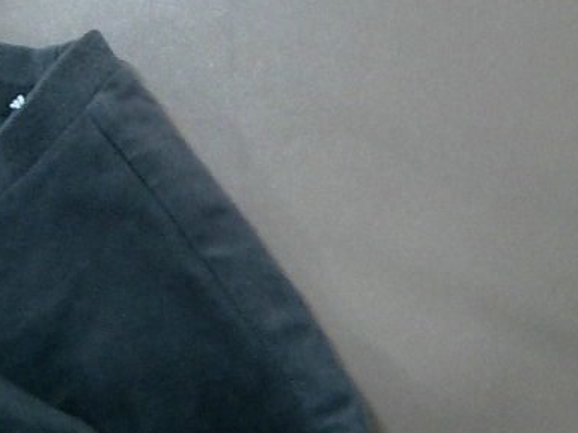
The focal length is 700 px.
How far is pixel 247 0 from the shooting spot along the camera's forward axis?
8.12 inches

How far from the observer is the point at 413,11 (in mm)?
194

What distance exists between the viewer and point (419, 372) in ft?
0.57

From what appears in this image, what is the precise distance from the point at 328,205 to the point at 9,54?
0.378 feet

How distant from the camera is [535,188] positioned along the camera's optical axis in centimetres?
17.8

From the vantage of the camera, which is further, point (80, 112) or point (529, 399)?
point (80, 112)

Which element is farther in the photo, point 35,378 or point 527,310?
point 35,378

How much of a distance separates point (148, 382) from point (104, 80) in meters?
0.09

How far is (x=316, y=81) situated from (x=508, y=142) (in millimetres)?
54

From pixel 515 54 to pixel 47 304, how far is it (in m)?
0.15

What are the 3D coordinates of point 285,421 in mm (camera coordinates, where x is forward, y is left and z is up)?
(174, 1, -50)

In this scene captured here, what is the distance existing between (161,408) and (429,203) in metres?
0.09

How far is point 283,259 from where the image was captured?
188 mm

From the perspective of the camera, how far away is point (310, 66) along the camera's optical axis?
19.7 centimetres

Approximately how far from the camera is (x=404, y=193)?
18.5cm

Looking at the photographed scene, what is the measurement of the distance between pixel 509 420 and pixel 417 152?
69 millimetres

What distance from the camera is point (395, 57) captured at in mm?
193

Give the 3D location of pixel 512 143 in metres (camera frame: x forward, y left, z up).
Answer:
(0.181, -0.057, 0.019)

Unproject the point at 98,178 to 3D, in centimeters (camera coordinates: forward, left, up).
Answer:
(19.5, 5.4, 1.1)

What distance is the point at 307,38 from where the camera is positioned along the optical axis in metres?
0.20

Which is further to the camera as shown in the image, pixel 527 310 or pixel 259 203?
pixel 259 203
